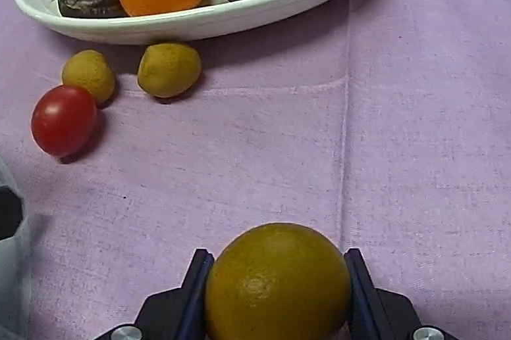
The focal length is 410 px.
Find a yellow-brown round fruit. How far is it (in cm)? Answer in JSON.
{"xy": [276, 294], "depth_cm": 9.1}
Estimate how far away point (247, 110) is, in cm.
16.9
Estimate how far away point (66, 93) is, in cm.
15.2
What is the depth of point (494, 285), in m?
0.114
